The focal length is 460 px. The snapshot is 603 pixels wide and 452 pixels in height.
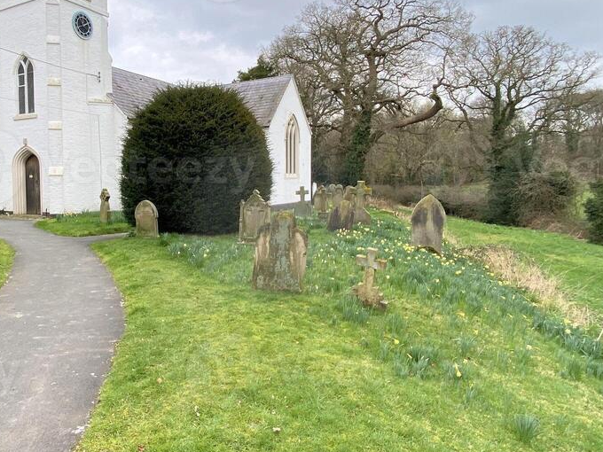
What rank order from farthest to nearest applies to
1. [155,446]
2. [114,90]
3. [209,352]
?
[114,90], [209,352], [155,446]

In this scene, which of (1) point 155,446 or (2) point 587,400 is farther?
(2) point 587,400

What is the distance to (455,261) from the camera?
11447 millimetres

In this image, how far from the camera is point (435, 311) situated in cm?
680

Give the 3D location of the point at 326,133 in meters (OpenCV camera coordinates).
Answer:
(1.48, -6.66, 33.35)

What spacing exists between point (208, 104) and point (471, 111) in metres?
22.9

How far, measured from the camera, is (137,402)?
392cm

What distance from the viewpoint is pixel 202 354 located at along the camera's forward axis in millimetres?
4851

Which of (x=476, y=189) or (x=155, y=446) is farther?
(x=476, y=189)

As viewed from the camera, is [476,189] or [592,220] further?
[476,189]

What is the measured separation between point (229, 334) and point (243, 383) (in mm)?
1179

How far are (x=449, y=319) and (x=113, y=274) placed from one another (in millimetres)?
5813

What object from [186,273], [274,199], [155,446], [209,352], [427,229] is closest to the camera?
[155,446]

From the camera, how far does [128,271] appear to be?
8.47m

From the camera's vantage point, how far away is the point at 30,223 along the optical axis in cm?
1551

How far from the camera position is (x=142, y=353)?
4896mm

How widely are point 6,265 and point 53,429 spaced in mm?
6682

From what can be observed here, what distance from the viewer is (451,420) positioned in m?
4.14

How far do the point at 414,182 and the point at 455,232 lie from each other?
15.9 meters

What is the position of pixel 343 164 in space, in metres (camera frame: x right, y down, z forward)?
(2.45, -4.16, 31.36)

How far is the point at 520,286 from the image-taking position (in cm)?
1049

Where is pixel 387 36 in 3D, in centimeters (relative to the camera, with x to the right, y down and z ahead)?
(481, -1128, 2814)

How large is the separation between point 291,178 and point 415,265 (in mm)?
18369
